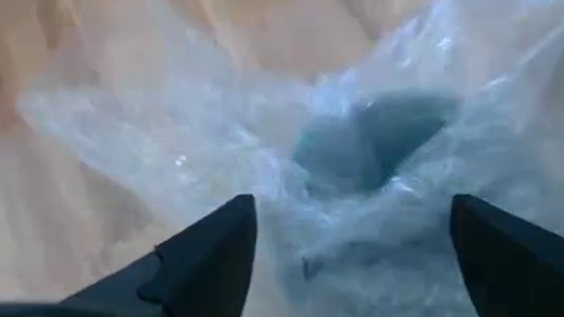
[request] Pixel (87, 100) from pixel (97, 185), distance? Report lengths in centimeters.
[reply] 5.2
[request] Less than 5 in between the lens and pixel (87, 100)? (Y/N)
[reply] N
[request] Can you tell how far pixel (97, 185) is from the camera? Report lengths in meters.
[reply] 0.242
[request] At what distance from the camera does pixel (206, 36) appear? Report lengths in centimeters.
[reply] 26.3
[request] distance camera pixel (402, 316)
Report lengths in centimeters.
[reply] 20.7
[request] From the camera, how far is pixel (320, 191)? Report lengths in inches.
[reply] 8.8
